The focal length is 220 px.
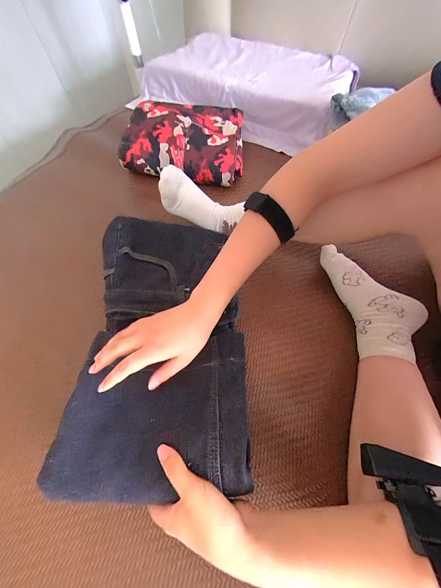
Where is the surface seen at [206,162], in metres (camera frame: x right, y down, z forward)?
(-0.033, -0.311, 0.514)

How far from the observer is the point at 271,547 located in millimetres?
182

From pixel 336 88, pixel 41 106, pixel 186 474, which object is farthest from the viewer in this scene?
pixel 41 106

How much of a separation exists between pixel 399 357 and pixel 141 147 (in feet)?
2.208

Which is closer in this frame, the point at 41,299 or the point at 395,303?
the point at 395,303

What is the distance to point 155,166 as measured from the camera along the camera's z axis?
0.533 m

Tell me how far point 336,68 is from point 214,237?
2.555 ft

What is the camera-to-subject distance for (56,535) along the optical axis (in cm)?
26.8

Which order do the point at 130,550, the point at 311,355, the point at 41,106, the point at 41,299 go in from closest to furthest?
1. the point at 130,550
2. the point at 311,355
3. the point at 41,299
4. the point at 41,106

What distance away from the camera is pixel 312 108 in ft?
1.925

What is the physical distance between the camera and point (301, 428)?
0.328 metres

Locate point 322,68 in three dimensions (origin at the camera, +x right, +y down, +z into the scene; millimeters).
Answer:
(340, -755, 728)

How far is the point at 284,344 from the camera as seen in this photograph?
1.273 ft

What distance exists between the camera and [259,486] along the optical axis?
0.953ft

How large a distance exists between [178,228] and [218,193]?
194mm

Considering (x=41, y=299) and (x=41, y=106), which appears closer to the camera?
(x=41, y=299)

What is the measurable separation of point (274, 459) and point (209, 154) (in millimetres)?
614

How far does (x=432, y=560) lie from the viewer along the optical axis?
169mm

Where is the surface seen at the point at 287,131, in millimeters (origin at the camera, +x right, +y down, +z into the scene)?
(195, -472, 632)

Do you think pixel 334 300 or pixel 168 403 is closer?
pixel 168 403

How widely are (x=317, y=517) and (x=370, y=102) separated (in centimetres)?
71.8

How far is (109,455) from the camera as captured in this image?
9.38 inches

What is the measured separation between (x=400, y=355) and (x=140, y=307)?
413mm
